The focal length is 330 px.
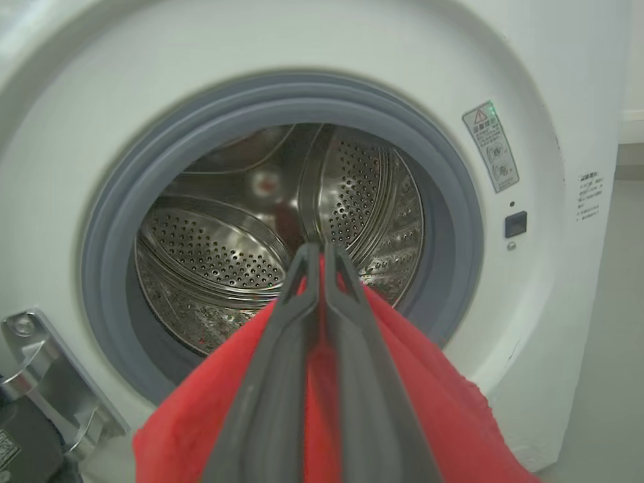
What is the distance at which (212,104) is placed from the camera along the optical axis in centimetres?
20.6

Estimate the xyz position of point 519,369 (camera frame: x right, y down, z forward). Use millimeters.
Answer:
(226, 147, 371)

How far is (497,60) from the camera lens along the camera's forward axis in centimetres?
23.0

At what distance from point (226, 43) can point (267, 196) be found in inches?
17.78

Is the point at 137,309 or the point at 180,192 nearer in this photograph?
the point at 137,309

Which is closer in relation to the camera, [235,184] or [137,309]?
[137,309]

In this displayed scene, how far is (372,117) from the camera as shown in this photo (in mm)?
233

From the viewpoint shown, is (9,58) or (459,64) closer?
(9,58)

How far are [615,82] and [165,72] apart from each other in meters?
0.339

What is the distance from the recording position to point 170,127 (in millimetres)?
207

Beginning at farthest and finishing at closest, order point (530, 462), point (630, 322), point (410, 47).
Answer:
point (630, 322) > point (530, 462) > point (410, 47)

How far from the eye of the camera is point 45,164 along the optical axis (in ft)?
0.656

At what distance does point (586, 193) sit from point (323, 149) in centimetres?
43.9

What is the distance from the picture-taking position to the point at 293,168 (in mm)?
631

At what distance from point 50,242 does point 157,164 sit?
0.092 meters

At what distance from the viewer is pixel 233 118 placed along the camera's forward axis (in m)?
0.212

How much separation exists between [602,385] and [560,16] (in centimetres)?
70.2

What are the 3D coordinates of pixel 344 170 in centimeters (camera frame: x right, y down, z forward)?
(4.4, -14.3, 66.2)

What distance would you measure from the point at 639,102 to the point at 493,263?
5.428 ft

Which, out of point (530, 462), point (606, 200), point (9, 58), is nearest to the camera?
point (9, 58)

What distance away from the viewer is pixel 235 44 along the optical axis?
0.645ft

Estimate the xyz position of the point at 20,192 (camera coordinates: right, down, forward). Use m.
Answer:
(-0.191, -0.031, 0.203)

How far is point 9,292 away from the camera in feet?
0.741
